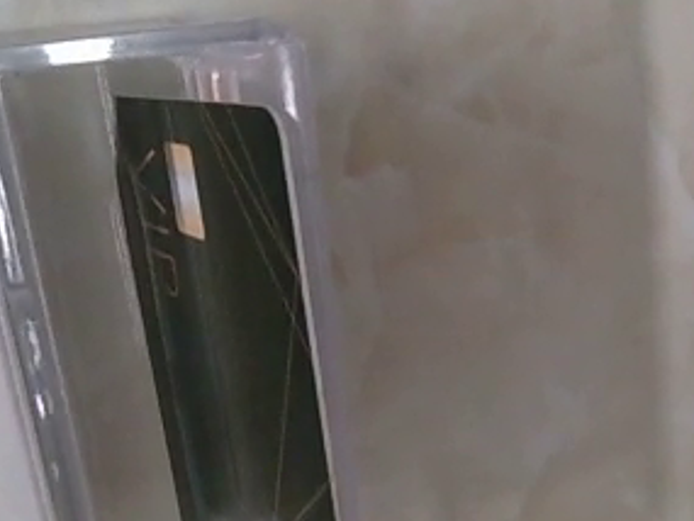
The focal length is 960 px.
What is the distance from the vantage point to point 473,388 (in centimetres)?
16.4

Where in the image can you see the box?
[47, 62]

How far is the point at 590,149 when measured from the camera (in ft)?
0.501

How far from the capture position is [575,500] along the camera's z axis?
16.9cm

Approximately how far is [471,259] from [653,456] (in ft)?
0.163

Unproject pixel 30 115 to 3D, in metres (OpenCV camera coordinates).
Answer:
(-0.048, -0.022, 0.152)

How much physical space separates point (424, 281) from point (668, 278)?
0.136 ft

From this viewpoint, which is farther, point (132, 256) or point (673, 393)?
point (673, 393)

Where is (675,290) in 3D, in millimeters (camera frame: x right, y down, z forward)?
(56, 5, 158)

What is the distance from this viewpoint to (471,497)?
169 millimetres

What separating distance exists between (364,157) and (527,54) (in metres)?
0.030

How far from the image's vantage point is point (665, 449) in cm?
16.6

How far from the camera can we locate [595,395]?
0.163 meters

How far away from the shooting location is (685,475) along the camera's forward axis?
16.7 cm

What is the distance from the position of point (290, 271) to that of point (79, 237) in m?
0.072

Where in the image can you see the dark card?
(227, 381)

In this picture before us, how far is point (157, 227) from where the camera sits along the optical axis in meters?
0.126
